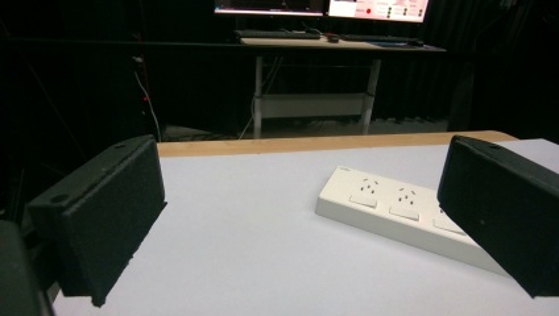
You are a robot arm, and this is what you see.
Point 342,132 sits 2.289 m from the camera.
The nearer to the camera, of point 243,132 and point 193,225, is point 193,225.
From where the picture was taken, point 100,70 is about 1.232 m away.
Along the camera's viewing axis, point 499,290 is 0.252 m out.
The real-world distance between point 243,132 and point 282,45 is approximately 0.999 m.
Between point 343,223 and point 282,45, the object deeper in the scene is point 282,45.
